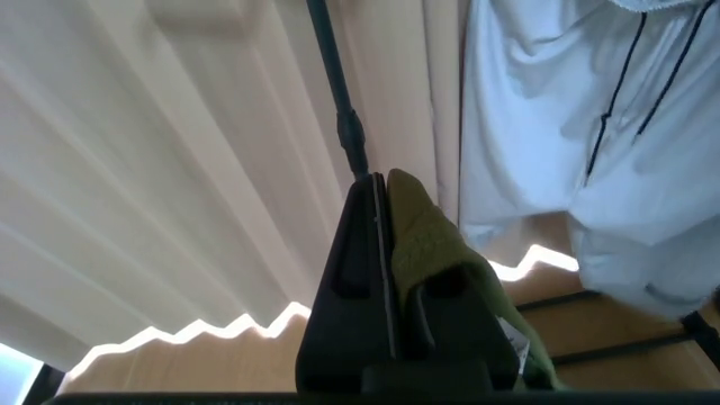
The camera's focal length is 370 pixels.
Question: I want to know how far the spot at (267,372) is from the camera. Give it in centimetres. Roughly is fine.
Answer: 115 centimetres

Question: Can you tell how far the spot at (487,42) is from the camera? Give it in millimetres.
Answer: 572 millimetres

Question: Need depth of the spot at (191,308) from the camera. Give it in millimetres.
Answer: 1166 millimetres

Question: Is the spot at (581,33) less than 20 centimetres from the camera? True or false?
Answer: false

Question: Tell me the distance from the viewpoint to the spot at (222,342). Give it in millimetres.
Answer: 1252 millimetres

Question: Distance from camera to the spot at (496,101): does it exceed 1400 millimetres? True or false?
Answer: false

